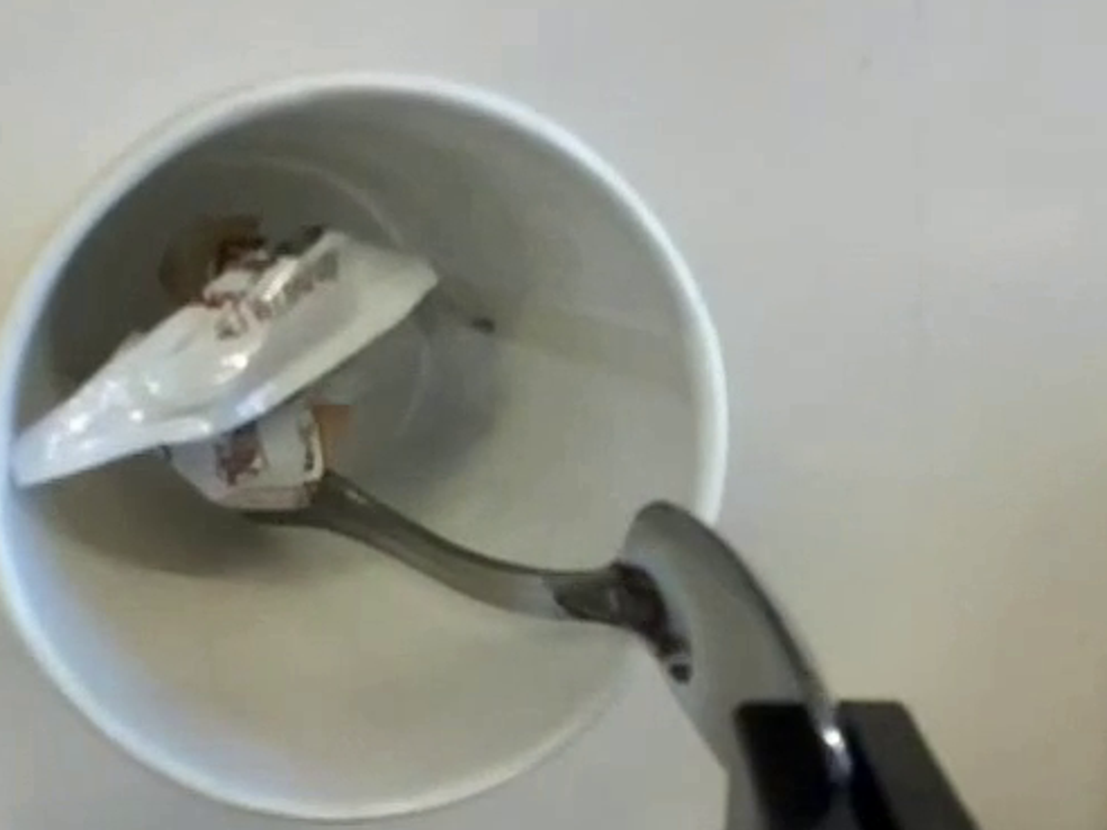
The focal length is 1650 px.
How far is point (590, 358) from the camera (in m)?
0.223
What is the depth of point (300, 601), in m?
0.245
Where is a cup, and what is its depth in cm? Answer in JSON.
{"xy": [295, 675], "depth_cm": 22.6}
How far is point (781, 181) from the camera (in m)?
0.311
